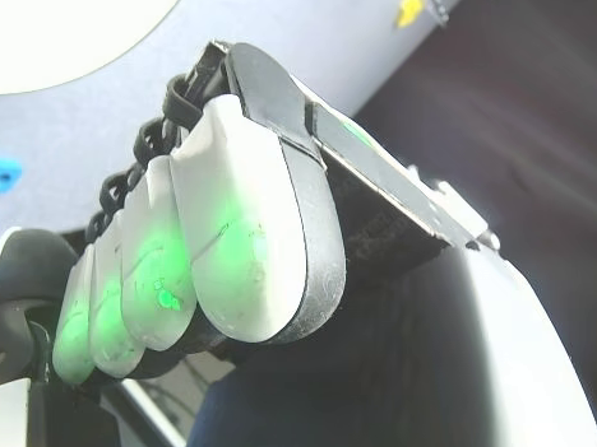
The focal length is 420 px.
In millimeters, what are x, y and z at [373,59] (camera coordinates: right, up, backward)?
(119, 261, -694)

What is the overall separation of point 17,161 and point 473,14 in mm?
783

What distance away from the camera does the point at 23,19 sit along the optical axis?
23.2 cm

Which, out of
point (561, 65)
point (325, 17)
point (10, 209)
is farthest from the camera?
point (561, 65)

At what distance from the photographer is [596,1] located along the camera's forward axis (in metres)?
0.72

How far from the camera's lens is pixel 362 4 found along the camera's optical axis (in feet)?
1.72

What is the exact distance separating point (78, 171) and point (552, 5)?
79.8 centimetres

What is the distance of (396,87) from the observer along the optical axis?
0.86m

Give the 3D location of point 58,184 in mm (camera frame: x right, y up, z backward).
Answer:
(-202, 33, -355)

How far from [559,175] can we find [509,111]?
15.2cm

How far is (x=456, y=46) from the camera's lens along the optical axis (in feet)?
2.66

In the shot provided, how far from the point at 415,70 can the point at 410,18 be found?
0.17 metres

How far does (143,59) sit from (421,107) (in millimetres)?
647

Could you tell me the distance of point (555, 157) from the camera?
0.79 m

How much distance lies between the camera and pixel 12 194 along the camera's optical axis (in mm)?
325

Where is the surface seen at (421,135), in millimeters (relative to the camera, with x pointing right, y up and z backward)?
(247, 176, -863)

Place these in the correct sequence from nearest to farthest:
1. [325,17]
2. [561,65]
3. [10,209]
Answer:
[10,209], [325,17], [561,65]

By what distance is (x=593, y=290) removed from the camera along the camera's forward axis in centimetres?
82.8

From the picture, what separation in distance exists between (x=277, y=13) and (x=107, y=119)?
186 mm

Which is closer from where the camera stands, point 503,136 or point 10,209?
point 10,209

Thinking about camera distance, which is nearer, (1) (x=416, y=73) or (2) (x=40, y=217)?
(2) (x=40, y=217)

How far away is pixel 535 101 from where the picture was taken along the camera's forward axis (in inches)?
30.88

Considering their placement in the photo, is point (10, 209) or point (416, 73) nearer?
point (10, 209)
